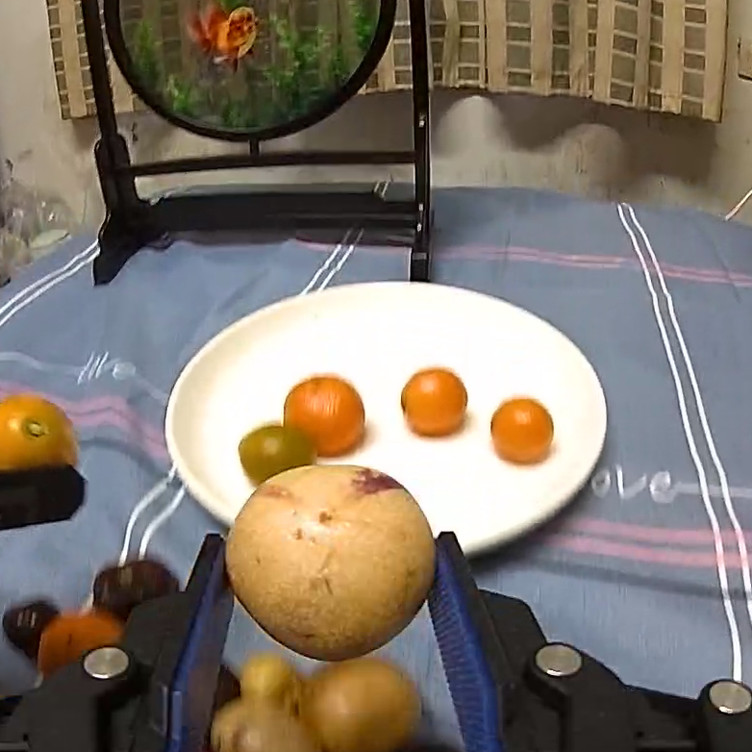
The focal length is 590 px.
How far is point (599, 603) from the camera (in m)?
0.238
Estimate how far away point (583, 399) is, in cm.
32.3
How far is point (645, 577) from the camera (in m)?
0.244
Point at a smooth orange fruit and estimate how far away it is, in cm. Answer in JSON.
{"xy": [436, 399], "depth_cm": 32.5}
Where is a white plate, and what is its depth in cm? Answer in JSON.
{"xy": [366, 334], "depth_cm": 42.8}
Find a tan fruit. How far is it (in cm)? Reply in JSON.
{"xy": [329, 551], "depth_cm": 9.8}
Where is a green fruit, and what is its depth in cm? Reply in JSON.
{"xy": [270, 451], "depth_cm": 29.3}
